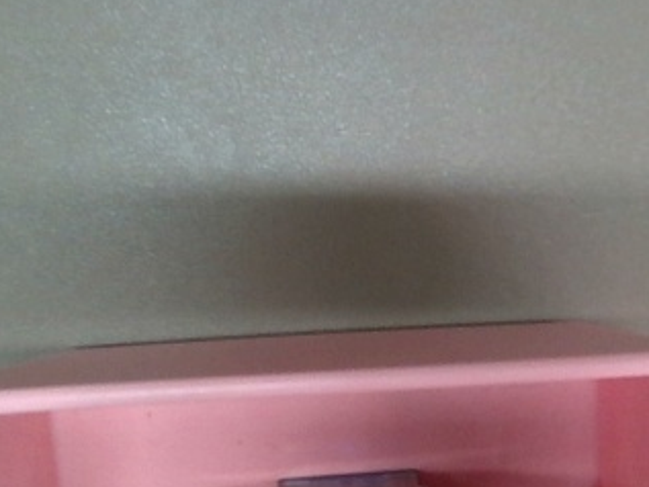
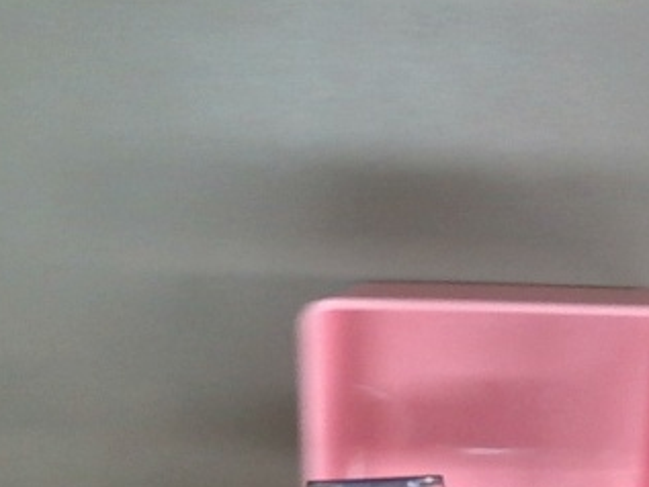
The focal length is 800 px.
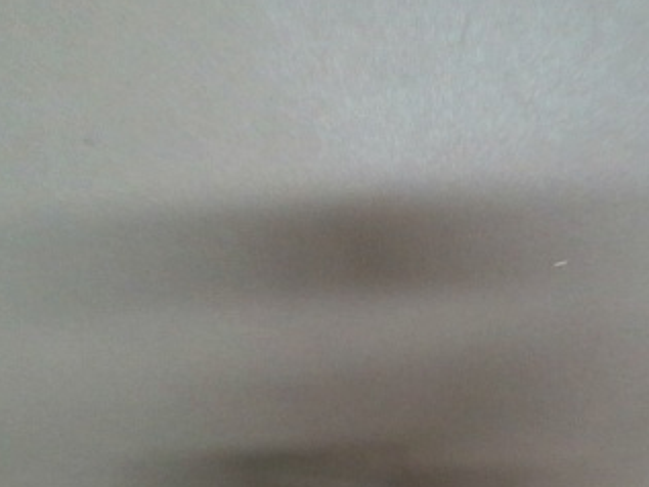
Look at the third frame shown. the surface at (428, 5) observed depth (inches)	9.2
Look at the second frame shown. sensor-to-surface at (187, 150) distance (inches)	12.5
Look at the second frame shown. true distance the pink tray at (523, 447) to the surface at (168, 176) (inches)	7.0
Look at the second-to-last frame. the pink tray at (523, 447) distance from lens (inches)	12.5
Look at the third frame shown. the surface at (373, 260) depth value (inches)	9.6
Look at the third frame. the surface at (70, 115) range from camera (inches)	9.9
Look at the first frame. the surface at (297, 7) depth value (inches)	7.0
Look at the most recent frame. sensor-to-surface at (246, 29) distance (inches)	9.5
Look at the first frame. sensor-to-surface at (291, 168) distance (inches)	7.1
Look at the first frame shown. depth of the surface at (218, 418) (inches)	7.1
